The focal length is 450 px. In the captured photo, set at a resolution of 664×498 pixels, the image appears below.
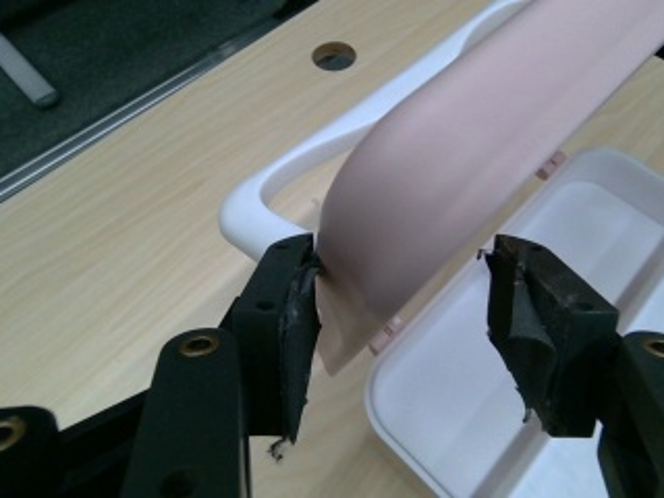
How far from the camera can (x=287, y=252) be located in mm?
101

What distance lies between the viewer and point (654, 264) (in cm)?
25.9

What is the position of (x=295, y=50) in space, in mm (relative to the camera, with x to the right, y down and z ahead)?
(-40, -224, 512)

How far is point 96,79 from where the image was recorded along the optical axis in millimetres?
1472

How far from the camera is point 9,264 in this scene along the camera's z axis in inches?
15.65

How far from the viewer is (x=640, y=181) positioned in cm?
25.5

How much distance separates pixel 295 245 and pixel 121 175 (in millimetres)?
387

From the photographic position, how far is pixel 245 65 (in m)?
0.504

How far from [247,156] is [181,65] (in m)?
1.236

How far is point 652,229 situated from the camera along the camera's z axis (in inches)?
10.43

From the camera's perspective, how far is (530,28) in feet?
0.320

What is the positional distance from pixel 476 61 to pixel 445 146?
20 mm

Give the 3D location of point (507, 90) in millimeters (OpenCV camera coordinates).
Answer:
(42, -38, 104)

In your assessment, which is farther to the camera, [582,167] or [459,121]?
[582,167]

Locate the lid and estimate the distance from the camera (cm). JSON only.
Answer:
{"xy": [465, 154], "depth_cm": 9.9}

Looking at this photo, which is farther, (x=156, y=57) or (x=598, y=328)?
(x=156, y=57)

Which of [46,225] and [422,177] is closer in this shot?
[422,177]

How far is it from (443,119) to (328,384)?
0.279 m
